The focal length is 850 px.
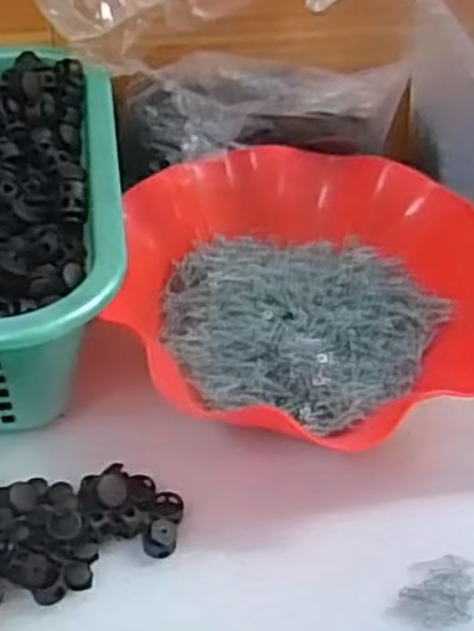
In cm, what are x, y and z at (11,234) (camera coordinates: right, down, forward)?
(-11.8, -4.2, 44.4)

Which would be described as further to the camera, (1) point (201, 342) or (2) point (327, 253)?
(2) point (327, 253)

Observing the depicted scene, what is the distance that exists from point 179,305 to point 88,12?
0.652 feet

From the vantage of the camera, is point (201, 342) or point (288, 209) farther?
point (288, 209)

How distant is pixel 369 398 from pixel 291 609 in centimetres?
12.0

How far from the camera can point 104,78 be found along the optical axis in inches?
21.95

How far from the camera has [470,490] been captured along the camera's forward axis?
44.1 cm

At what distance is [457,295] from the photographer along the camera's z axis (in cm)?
52.1

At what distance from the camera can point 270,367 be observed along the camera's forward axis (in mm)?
474

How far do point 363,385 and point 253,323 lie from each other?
0.242 ft

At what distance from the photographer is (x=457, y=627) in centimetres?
38.3

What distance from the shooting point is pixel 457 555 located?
1.346 feet

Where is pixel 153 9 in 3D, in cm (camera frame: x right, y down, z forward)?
(-5.5, -19.0, 56.8)

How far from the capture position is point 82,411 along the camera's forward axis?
1.539ft

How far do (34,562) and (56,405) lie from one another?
0.102 meters

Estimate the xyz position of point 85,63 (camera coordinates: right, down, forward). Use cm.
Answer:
(-9.7, -15.7, 56.1)

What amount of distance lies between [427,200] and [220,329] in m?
0.147

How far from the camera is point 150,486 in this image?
0.428 meters

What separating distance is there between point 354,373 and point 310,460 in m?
0.053

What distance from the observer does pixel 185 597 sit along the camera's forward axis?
0.386 metres
